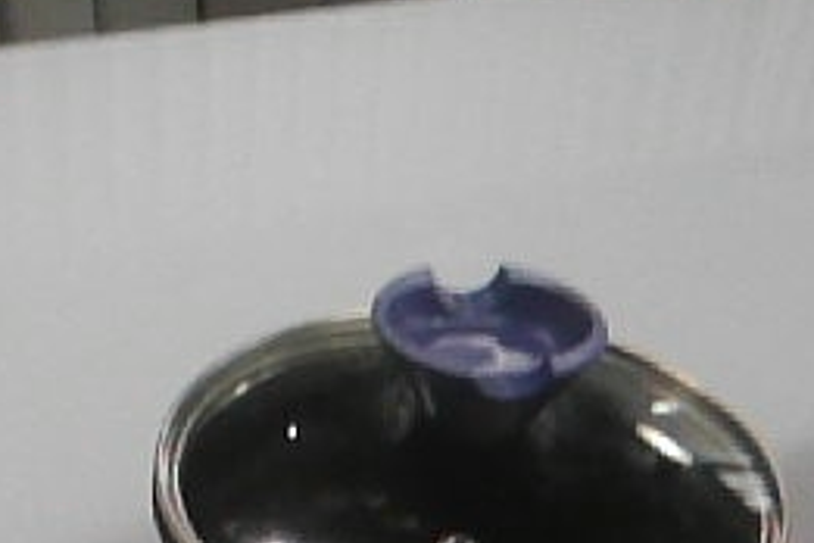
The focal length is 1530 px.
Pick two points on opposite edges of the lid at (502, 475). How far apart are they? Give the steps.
Physical size ≈ 16.8 cm
Endpoints: (157, 475), (775, 475)
Apparent size = 775 − 157 = 618 px
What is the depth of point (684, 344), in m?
0.667
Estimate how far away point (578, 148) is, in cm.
84.5
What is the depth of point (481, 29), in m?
0.997
